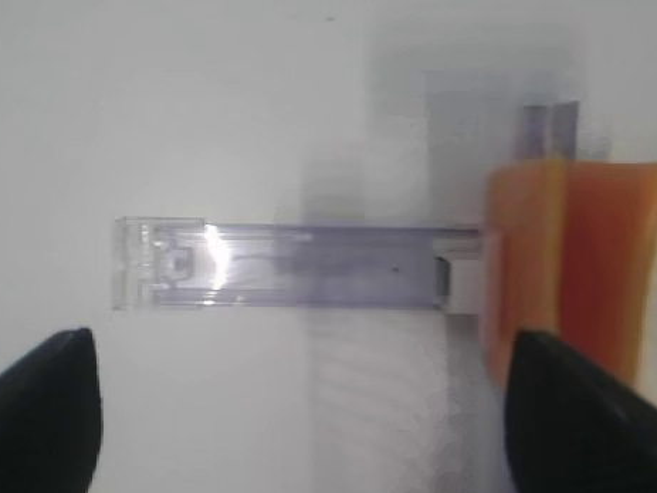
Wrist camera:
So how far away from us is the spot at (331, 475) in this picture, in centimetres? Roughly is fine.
Roughly 31 cm from the viewpoint.

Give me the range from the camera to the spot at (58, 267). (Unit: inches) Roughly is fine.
Estimated at 12 in.

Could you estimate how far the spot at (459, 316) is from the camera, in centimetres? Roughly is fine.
Somewhere near 30 cm.

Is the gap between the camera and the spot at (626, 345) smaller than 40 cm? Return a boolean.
True

